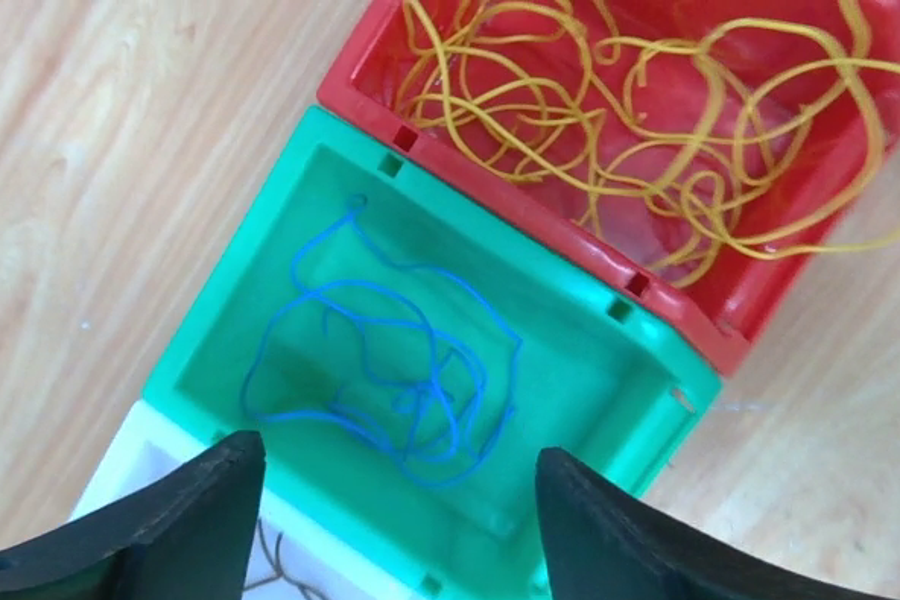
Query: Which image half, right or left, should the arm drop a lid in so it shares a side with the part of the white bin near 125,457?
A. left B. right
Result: A
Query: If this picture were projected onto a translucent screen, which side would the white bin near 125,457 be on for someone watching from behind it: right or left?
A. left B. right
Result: B
